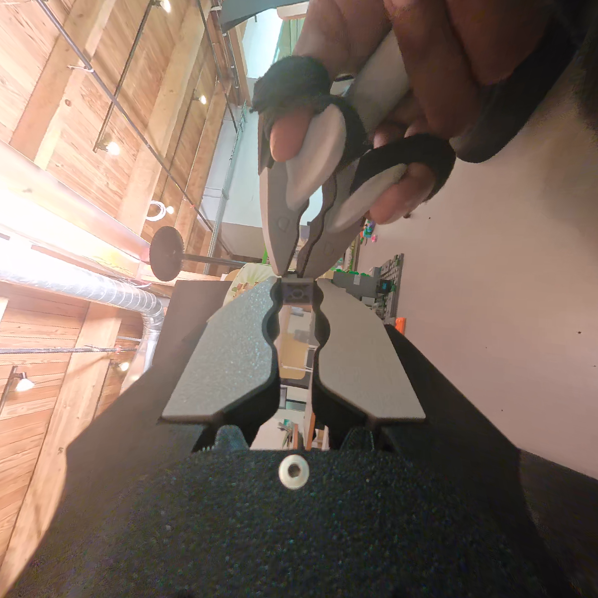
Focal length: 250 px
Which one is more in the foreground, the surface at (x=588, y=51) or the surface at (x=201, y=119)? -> surface at (x=588, y=51)
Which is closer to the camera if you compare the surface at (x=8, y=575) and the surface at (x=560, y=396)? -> surface at (x=560, y=396)
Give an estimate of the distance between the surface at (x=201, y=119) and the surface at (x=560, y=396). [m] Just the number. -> 6.2
